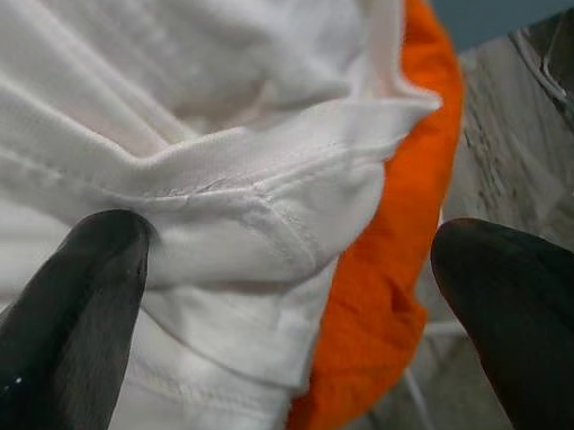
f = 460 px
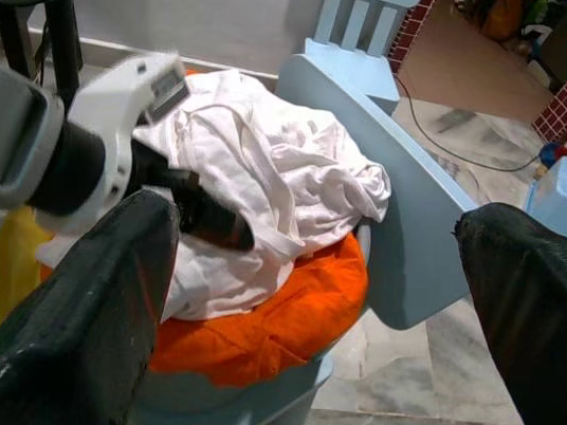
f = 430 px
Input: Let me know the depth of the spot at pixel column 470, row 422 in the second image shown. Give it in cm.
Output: Close to 99.2 centimetres.
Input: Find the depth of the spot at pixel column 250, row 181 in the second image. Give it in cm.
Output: Roughly 38.6 centimetres from the viewpoint.
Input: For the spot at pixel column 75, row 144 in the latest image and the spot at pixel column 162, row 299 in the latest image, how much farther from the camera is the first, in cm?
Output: 10.8 centimetres farther.
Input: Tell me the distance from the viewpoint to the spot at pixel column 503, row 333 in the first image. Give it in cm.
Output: I'd estimate 8.2 centimetres.
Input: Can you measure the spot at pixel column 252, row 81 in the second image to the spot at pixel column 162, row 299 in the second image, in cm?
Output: Roughly 45.3 centimetres.
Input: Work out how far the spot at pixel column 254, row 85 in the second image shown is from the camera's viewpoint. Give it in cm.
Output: 51.0 centimetres or so.
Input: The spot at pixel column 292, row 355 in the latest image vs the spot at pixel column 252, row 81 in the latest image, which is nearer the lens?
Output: I'd say the spot at pixel column 292, row 355 in the latest image.
